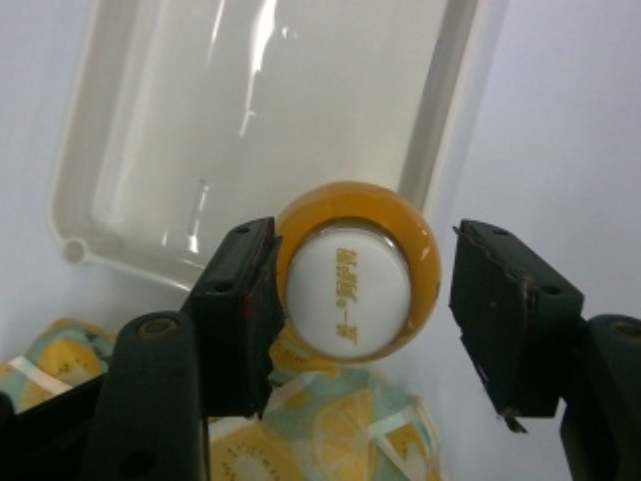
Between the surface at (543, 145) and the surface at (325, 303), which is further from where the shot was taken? The surface at (543, 145).
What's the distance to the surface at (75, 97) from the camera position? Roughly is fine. Approximately 9 inches.
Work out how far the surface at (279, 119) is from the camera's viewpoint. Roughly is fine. Approximately 11 inches.
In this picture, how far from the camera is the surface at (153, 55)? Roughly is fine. Approximately 11 inches.
